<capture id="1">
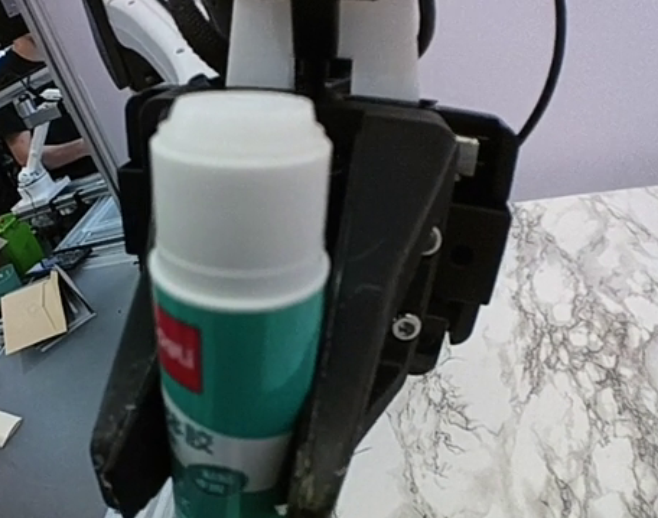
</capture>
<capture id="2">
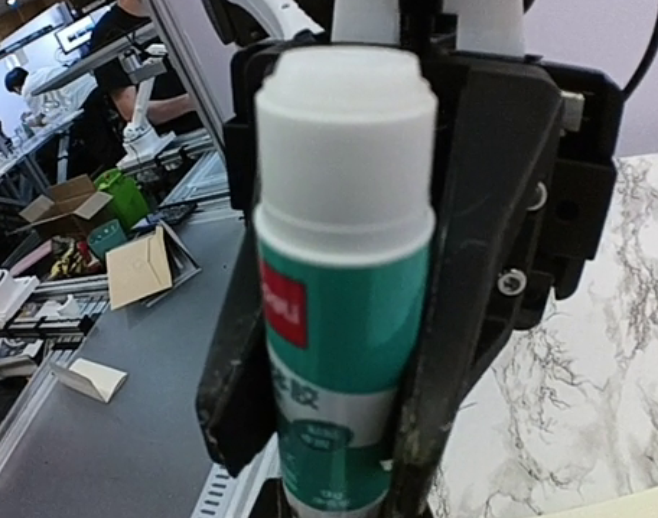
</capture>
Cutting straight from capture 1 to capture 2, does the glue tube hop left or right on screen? Right
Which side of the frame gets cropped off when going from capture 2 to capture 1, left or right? Left
